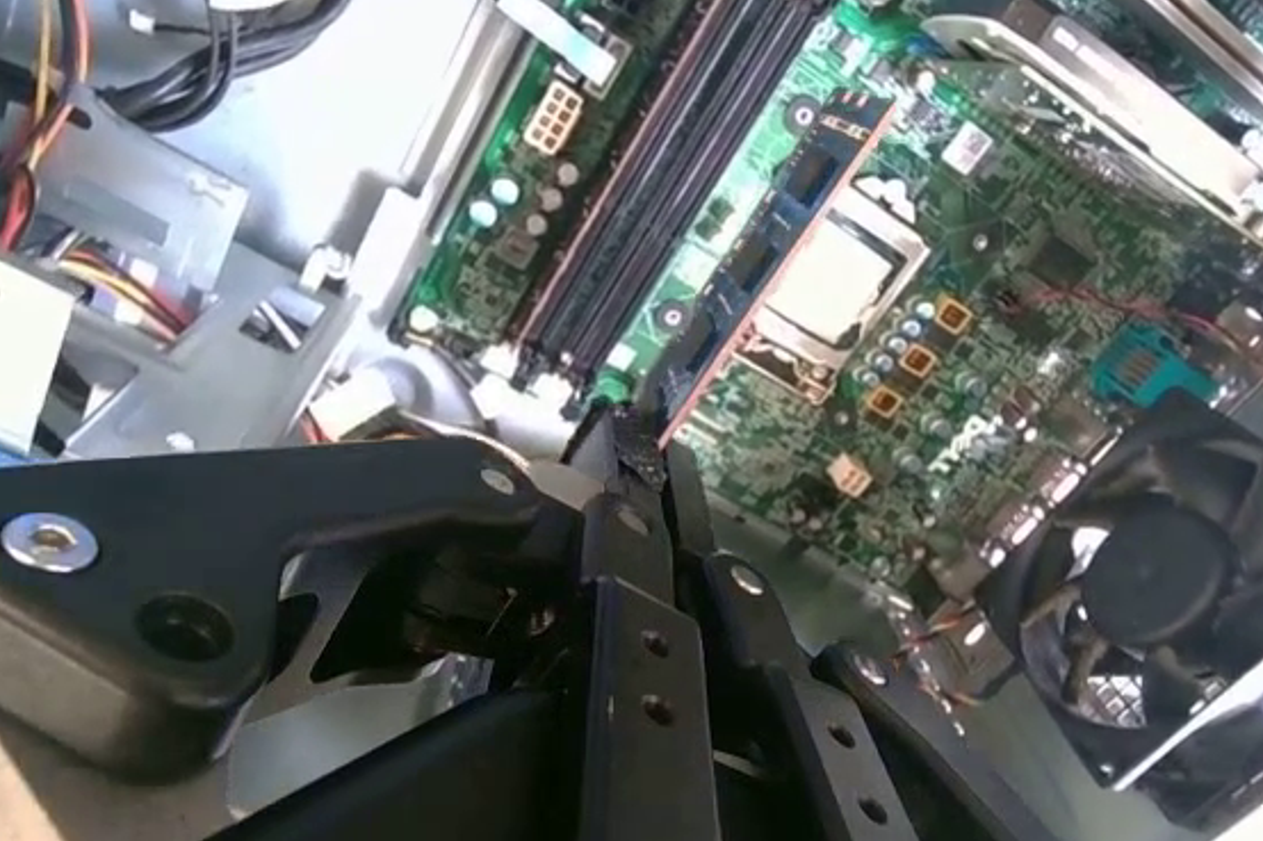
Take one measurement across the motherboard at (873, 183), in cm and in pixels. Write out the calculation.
Physical span ≈ 23.1 cm
Endpoints: (613, 49), (1260, 382)
Span in pixels = √((1260 - 613)² + (382 - 49)²) = 728 px
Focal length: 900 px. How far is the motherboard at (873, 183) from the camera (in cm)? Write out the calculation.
Depth = focal length × physical span / span in pixels = 900 × 23.1 / 728 = 28.6 cm
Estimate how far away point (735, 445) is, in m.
0.337
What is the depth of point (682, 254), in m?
0.301
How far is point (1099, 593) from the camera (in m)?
0.268
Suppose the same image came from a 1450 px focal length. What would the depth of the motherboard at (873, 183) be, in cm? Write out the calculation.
Depth = focal length × physical span / span in pixels = 1450 × 23.1 / 728 = 46.0 cm
